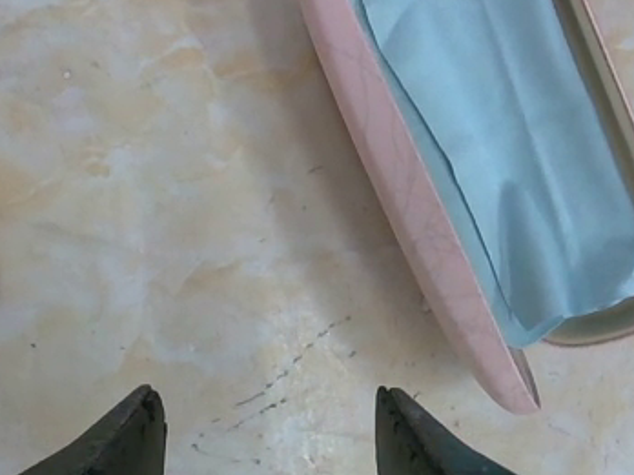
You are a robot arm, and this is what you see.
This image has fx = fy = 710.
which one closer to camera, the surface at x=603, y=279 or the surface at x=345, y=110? The surface at x=345, y=110.
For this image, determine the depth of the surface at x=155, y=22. Roughly 22.7 centimetres.
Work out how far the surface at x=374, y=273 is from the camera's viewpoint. Roughly 24.7 centimetres.
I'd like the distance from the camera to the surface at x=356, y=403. Roughly 23.8 centimetres.
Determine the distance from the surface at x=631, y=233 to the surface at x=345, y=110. Roughly 11.0 centimetres.
